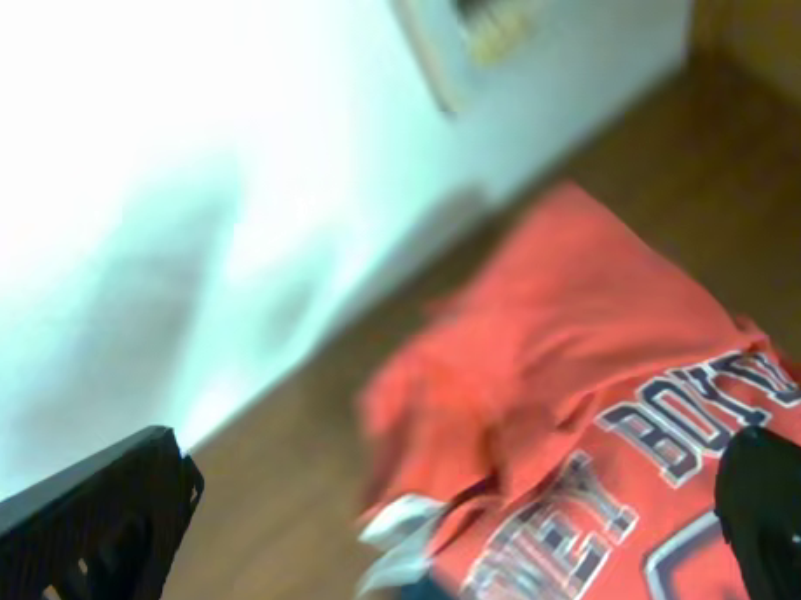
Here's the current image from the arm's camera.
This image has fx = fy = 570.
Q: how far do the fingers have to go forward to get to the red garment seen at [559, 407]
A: 151 millimeters
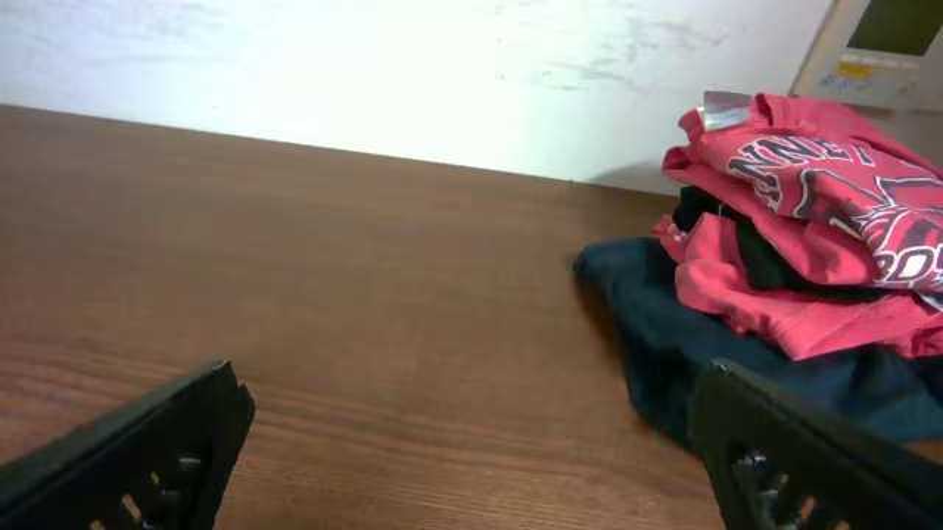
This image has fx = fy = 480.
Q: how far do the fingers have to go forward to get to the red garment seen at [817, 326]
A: 168 millimeters
